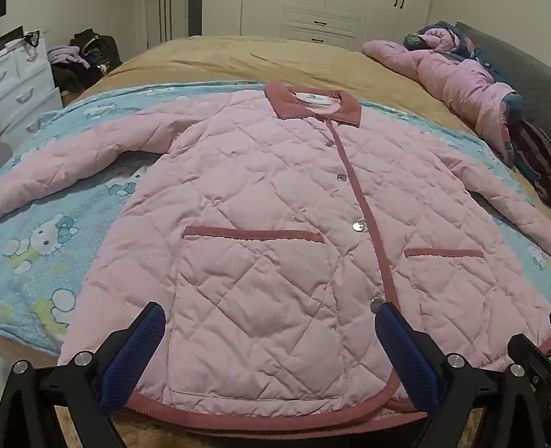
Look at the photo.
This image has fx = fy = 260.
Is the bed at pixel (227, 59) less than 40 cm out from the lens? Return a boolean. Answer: false
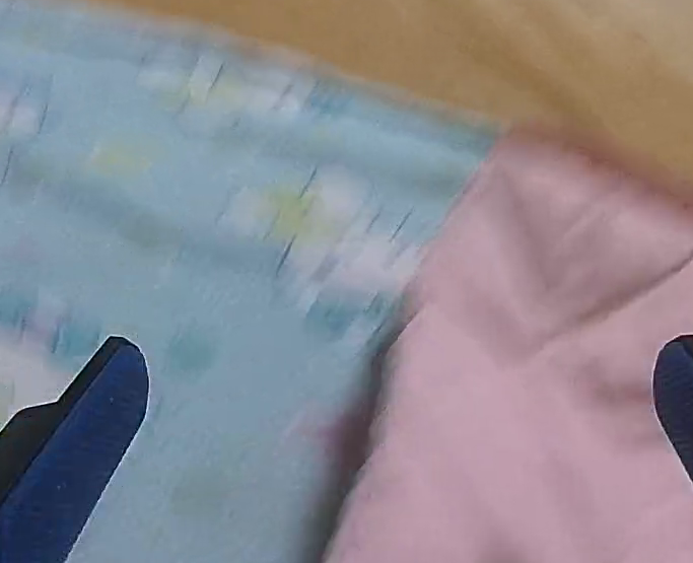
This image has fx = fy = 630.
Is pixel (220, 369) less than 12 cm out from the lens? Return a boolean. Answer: false
